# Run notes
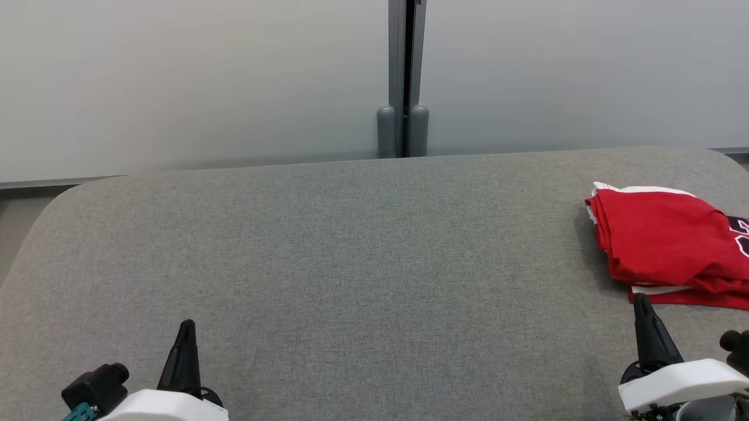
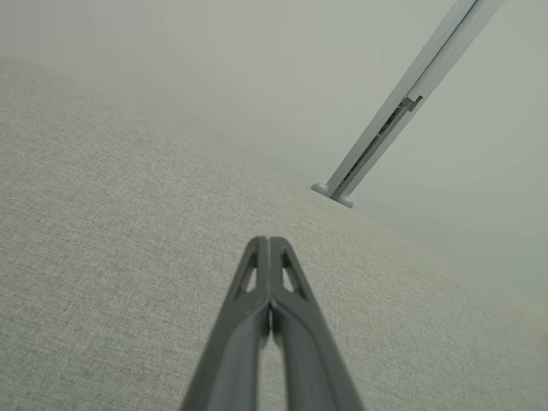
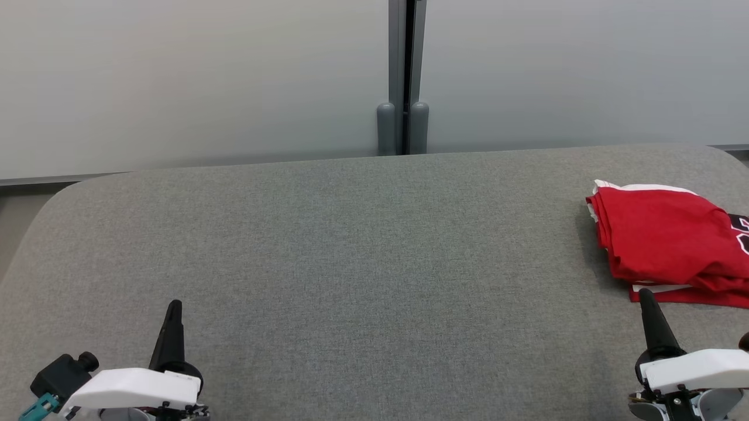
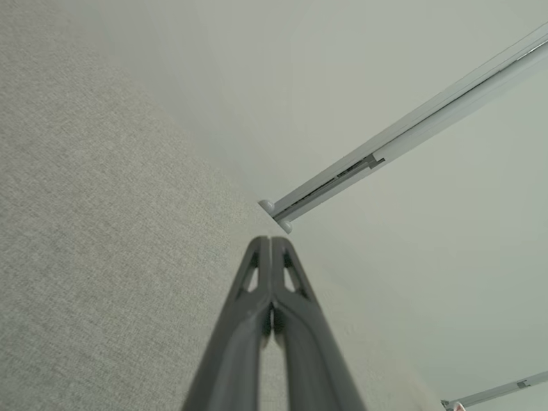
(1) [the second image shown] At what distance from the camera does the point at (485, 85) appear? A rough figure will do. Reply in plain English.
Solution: About 673 mm from the camera.
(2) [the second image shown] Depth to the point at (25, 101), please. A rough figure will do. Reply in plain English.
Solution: Somewhere near 303 mm.
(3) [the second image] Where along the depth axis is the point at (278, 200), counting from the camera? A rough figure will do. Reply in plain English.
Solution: Looks like 368 mm.
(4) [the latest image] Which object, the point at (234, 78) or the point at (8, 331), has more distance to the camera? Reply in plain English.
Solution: The more distant is the point at (234, 78).
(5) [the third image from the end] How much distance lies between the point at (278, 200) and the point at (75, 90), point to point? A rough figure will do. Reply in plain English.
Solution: About 248 mm, straight-line.
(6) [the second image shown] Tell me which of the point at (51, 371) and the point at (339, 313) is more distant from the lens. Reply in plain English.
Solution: Looks like the point at (339, 313).
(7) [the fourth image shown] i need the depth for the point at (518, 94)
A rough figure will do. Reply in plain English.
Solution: It's 651 mm away.
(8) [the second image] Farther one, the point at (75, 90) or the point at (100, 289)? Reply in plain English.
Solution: The point at (75, 90) is the farther one.
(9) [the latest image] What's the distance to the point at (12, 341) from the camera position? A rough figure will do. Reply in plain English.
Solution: Roughly 140 mm from the viewpoint.
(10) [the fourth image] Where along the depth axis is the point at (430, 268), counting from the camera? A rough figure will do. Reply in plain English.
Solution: The depth is 872 mm.
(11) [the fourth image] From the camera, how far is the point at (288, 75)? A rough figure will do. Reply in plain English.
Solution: The point at (288, 75) sits about 670 mm away.
